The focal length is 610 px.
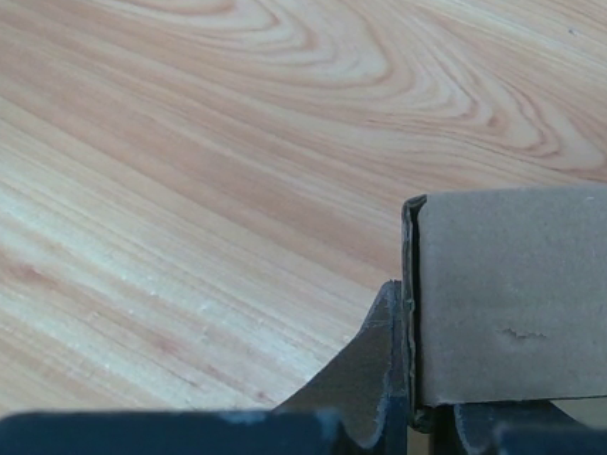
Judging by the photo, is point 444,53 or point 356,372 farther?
point 444,53

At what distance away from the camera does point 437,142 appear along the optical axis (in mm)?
224

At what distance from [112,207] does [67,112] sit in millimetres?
42

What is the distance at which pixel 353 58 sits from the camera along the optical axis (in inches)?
9.32

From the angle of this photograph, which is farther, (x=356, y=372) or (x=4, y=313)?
(x=4, y=313)

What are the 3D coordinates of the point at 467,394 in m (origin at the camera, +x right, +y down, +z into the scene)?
(0.022, 0.022, 0.079)

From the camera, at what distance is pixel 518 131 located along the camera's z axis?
22.0cm

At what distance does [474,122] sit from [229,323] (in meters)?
0.115

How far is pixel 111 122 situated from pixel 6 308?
7.4cm

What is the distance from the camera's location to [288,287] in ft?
0.723

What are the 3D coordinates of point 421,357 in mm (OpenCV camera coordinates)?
(16, 17, 80)

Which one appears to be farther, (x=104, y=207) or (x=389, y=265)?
(x=104, y=207)

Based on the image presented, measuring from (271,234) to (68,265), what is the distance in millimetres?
71

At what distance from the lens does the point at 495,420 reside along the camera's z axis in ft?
0.234

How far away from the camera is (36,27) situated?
0.259 metres

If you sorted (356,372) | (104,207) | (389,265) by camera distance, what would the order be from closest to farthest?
(356,372)
(389,265)
(104,207)

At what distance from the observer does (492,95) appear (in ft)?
0.737

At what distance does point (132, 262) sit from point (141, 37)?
0.088 m

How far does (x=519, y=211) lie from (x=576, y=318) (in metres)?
0.016

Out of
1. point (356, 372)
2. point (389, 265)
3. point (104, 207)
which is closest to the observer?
point (356, 372)

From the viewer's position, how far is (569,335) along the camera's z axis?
75 mm

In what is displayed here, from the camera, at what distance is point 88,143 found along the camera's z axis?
0.245 m

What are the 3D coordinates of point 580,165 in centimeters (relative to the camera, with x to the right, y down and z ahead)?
(10.3, -2.3, 21.3)
